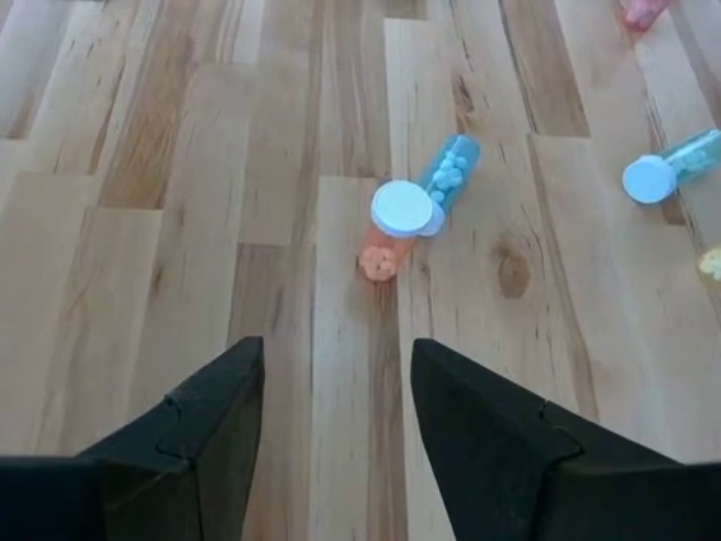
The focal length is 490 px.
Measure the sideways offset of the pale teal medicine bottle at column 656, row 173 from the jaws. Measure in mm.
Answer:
192 mm to the right.
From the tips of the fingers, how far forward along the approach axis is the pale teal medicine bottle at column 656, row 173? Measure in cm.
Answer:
The pale teal medicine bottle at column 656, row 173: 18.6 cm.
